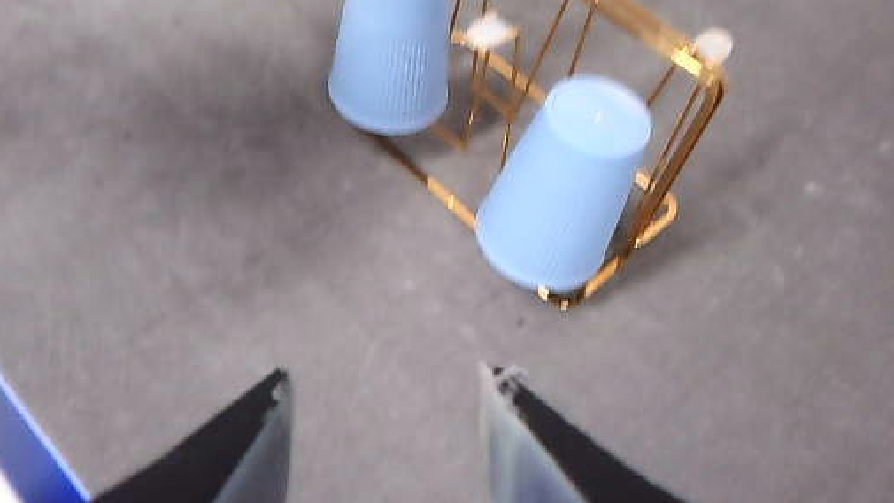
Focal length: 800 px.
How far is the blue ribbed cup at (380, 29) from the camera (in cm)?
48.9
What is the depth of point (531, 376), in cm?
48.5
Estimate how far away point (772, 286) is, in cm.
53.3
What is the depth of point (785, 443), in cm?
47.4
